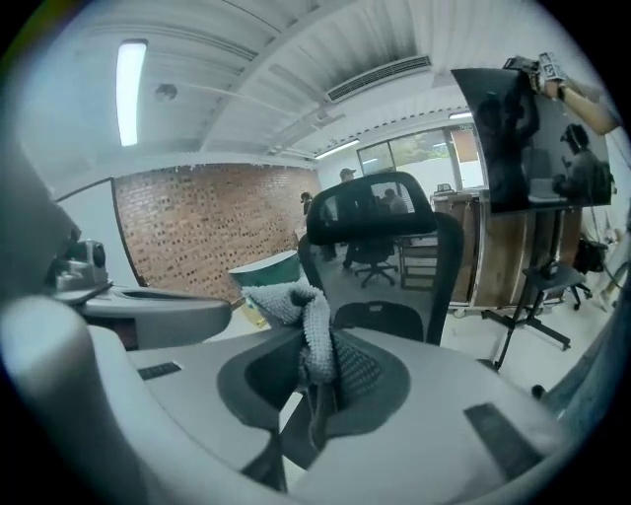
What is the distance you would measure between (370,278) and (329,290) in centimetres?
15.9

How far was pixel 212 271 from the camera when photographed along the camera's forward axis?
201.5 cm

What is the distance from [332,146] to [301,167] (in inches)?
43.95

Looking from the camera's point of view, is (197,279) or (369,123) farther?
(369,123)

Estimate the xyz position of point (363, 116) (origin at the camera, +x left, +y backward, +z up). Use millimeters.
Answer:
(-988, -2389, 2784)

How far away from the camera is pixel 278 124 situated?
6.897ft

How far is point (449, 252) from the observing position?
309 millimetres

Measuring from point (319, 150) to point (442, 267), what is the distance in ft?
15.247

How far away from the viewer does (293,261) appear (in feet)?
8.542

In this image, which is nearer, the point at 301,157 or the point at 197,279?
the point at 197,279

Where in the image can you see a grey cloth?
(299,313)

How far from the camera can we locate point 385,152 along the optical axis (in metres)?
3.396

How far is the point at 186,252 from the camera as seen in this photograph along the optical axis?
172.5cm

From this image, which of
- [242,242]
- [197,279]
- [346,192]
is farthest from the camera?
[242,242]

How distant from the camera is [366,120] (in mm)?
2576

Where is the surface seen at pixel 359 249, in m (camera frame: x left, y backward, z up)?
(-0.129, -0.431, 0.004)

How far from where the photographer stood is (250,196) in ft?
8.530

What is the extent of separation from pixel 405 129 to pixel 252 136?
355.4cm
